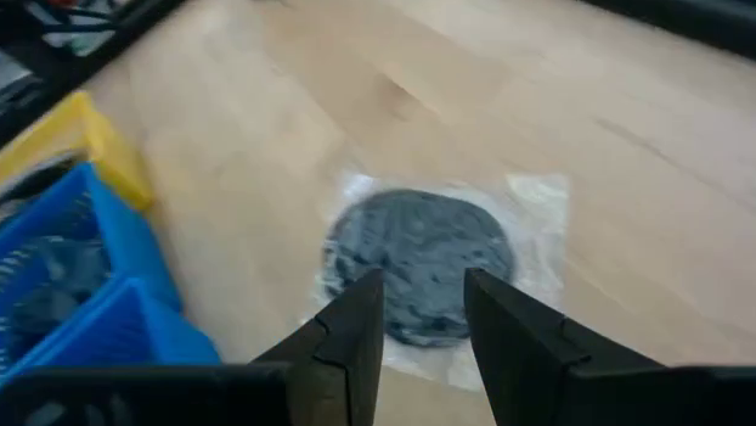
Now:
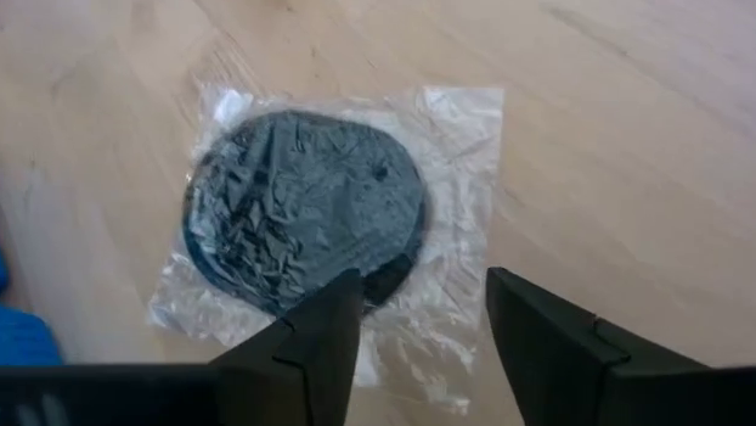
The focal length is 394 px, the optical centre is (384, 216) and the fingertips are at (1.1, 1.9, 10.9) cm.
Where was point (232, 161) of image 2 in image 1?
[363, 224]
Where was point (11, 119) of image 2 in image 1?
[185, 193]
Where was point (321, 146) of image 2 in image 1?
[433, 216]
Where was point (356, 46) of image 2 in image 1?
[453, 145]
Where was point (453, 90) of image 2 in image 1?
[530, 178]
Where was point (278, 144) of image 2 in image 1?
[399, 213]
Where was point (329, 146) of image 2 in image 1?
[439, 216]
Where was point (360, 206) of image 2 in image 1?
[463, 259]
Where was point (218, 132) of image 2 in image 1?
[350, 203]
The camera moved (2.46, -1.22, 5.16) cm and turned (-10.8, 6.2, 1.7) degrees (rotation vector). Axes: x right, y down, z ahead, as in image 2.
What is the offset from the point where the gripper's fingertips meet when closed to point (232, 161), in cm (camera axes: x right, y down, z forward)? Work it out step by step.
In image 1: (363, 224)
Lens distortion: small
Without the rotation = (363, 224) rotated by (10.8, -6.2, -1.7) degrees = (318, 150)
Parallax in x = 318 - 232 = 86 px
Pixels from centre = 318 - 384 = -66 px
Depth = (focal length * move right - pixels from centre * move ahead) / parallax = (394 * 2.46 - (-66) * 5.16) / 86 = (969.24 - (-340.56)) / 86 = 1309.8 / 86 = 15.2 cm
Right of the camera = (x - centre x) * depth / focal length = (232 - 384) * 15.2 / 394 = -5.9 cm
Down from the camera = (y - centre y) * depth / focal length = (161 - 216) * 15.2 / 394 = -2.1 cm
Offset = (right, down, depth) - fingertips = (-5.9, -2.1, 15.2) - (1.1, 1.9, 10.9) = (-7.0, -4.0, 4.3) cm
Is that point where the fingertips would close? no
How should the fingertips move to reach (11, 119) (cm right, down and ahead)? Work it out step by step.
In image 1: (185, 193)
Lens distortion: small
Without the rotation = (185, 193) rotated by (10.8, -6.2, -1.7) degrees = (119, 120)
Parallax in x = 119 - 11 = 108 px
Pixels from centre = 119 - 384 = -265 px
Depth = (focal length * move right - pixels from centre * move ahead) / parallax = (394 * 2.46 - (-265) * 5.16) / 108 = (969.24 - (-1367.4)) / 108 = 2336.64 / 108 = 21.6 cm
Right of the camera ~ -20.7 cm
Down from the camera ~ -5.4 cm
Offset = (right, down, depth) - fingertips = (-20.7, -5.4, 21.6) - (1.1, 1.9, 10.9) = (-21.8, -7.3, 10.7) cm
Is that point where the fingertips would close? no
